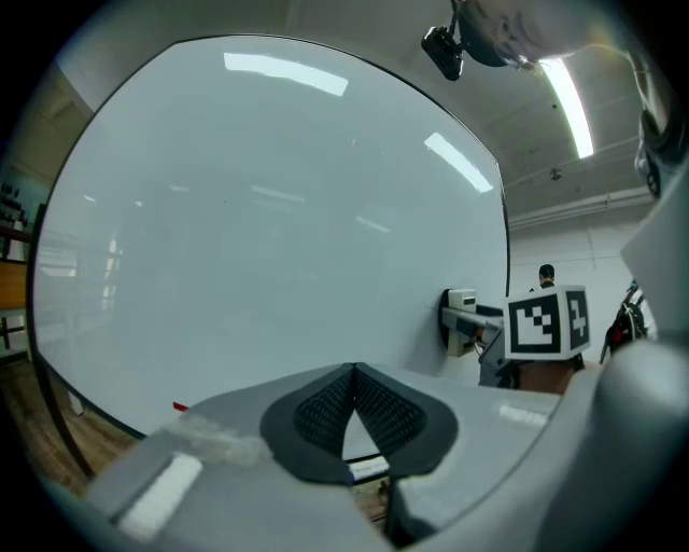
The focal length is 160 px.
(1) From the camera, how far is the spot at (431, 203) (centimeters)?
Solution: 26.3cm
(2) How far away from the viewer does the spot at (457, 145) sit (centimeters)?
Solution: 32.1cm
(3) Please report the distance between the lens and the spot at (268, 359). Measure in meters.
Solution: 0.165m
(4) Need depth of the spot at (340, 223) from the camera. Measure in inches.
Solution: 7.7in
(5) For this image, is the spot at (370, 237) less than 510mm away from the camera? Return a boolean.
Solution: true
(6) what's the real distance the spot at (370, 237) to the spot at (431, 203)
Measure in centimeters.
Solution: 15.5cm
